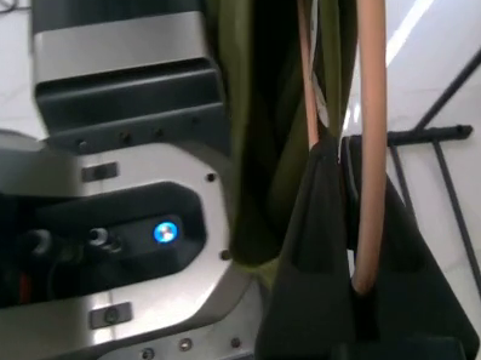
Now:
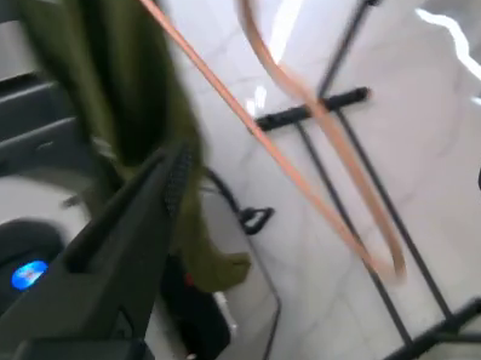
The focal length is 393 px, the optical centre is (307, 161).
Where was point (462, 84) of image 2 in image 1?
out of view
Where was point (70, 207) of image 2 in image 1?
[209, 182]
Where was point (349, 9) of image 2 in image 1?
[467, 44]
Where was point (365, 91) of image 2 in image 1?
[467, 129]
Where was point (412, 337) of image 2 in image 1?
out of view
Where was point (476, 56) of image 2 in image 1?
out of view
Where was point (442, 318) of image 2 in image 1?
out of view
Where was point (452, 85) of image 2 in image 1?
out of view
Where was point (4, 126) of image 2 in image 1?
[170, 99]
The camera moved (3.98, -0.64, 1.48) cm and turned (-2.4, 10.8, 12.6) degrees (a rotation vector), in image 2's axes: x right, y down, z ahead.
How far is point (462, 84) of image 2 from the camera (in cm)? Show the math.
In image 1: out of view, so can't triangulate
Depth by eye ≈ 138.3 cm
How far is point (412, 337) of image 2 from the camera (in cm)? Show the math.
In image 1: out of view, so can't triangulate
Depth by eye ≈ 101.4 cm
